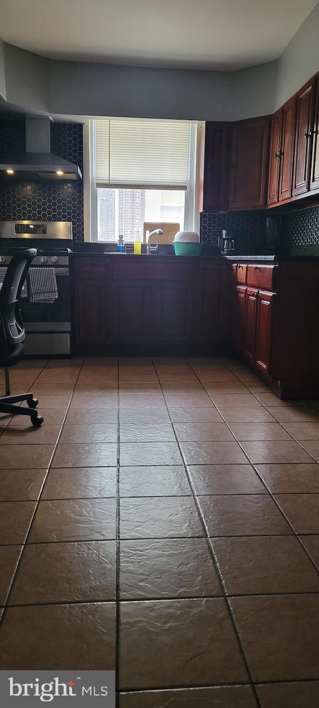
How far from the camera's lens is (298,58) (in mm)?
3838

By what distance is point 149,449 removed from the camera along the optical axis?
235 cm

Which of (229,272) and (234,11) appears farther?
(229,272)

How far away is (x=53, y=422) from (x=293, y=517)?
140 centimetres

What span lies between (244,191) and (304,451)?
2.99 metres

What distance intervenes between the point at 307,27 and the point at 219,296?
2.01m

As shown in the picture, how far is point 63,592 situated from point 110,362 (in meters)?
2.95

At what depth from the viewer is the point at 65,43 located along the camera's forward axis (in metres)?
4.09

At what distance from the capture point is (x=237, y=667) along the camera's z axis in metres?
1.10

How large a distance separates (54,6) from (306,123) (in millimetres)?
1881

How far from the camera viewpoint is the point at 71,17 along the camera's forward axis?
12.0ft

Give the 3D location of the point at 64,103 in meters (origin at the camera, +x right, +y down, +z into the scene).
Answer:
(-0.82, -2.16, 4.50)

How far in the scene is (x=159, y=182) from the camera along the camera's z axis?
16.5 feet

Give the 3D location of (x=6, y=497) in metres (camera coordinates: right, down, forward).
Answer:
(-0.54, 0.51, 1.85)

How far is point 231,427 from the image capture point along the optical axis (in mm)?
2660

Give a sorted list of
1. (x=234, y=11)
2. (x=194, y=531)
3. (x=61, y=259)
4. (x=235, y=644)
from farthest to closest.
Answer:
(x=61, y=259) > (x=234, y=11) > (x=194, y=531) > (x=235, y=644)

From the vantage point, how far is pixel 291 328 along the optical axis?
123 inches

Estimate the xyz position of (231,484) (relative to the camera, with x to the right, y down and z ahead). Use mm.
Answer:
(273, 497, 1998)

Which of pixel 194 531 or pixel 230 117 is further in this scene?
pixel 230 117

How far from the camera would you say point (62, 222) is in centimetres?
479

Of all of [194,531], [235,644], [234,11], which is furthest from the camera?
[234,11]

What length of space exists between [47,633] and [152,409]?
5.92 feet

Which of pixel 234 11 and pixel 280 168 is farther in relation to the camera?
pixel 280 168
